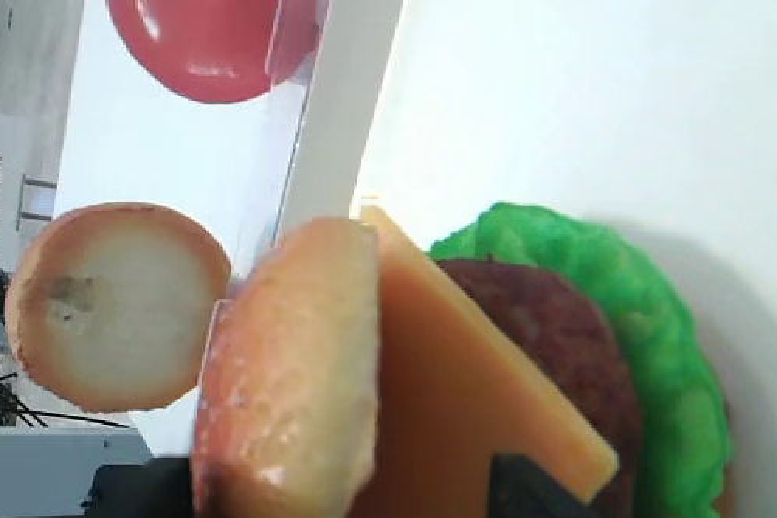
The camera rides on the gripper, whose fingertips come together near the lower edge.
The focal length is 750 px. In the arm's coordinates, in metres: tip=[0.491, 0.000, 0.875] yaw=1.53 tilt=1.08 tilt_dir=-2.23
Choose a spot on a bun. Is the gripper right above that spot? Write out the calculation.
Bun: pixel (117, 286)
Spot straight below the gripper: (338, 502)
Error right in the image ~ -0.202 m
Error up in the image ~ 0.080 m
Image right, in the arm's axes = (cos(yaw), sin(yaw)) = (cos(1.53), sin(1.53)) = (0.041, 0.999)
Image up, in the arm's axes = (-sin(yaw), cos(yaw)) = (-0.999, 0.041)
Move = error right * image right + error up * image up = -0.202 * (0.041, 0.999) + 0.080 * (-0.999, 0.041) = (-0.088, -0.199) m
Goal = tip + move = (0.491, 0.000) + (-0.088, -0.199) = (0.403, -0.199) m
Distance to move = sqrt((-0.088)**2 + (-0.199)**2) = 0.218 m
Lined up (within 0.02 m)? 0.218 >= 0.02, so no
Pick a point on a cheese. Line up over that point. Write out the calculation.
Cheese: pixel (466, 399)
Spot straight below the gripper: (338, 502)
Error right in the image ~ 0.010 m
Error up in the image ~ 0.017 m
Image right, in the arm's axes = (cos(yaw), sin(yaw)) = (cos(1.53), sin(1.53)) = (0.041, 0.999)
Image up, in the arm's axes = (-sin(yaw), cos(yaw)) = (-0.999, 0.041)
Move = error right * image right + error up * image up = 0.010 * (0.041, 0.999) + 0.017 * (-0.999, 0.041) = (-0.017, 0.011) m
Goal = tip + move = (0.491, 0.000) + (-0.017, 0.011) = (0.474, 0.011) m
Distance to move = sqrt((-0.017)**2 + 0.011**2) = 0.02025 m
Lined up before the move (within 0.02 m)? 0.02025 >= 0.02, so no
